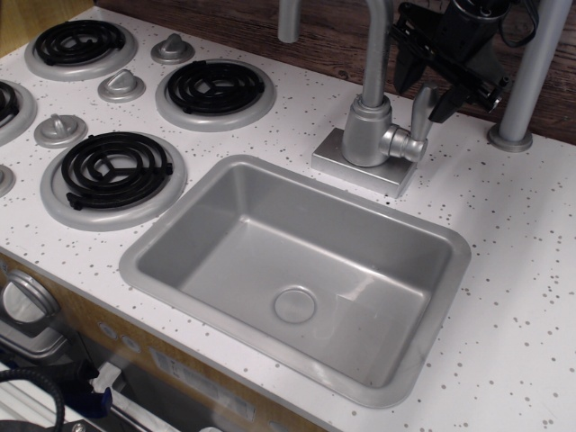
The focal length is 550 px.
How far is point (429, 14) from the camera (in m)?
0.416
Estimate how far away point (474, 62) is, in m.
0.400
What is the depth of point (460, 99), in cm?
41.6
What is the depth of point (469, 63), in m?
0.399
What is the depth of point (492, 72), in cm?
39.8
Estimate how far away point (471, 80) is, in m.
0.408
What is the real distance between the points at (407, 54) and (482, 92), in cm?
6.5
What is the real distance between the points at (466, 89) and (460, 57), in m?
0.026
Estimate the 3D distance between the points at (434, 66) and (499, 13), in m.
0.073
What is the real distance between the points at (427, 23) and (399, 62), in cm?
3.8
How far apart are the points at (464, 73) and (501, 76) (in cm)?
3.0
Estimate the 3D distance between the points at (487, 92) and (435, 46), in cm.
5.3
